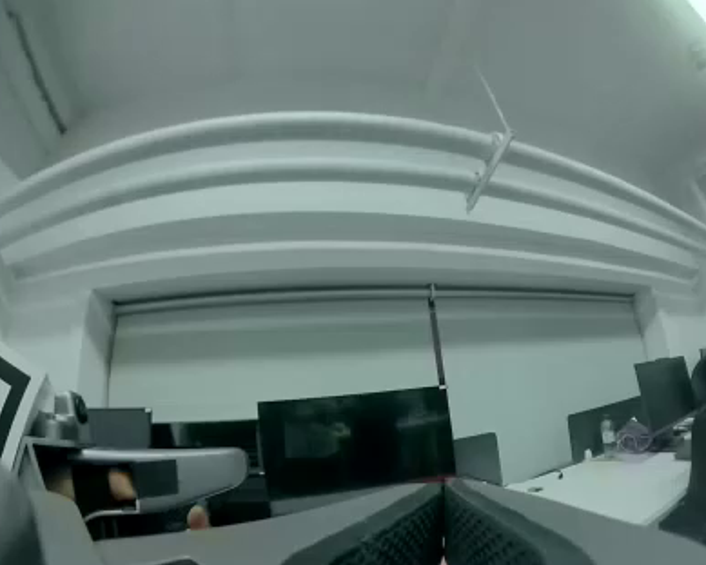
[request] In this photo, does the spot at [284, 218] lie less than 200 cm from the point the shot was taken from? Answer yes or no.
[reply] Yes
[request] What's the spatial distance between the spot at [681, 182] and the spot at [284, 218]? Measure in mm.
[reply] 3869 mm
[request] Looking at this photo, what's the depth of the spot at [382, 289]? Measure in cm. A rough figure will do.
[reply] 152 cm
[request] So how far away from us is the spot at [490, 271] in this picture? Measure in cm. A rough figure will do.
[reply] 141 cm
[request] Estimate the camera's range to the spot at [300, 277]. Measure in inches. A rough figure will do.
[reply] 57 in
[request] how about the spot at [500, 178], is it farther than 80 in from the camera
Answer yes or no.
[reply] No
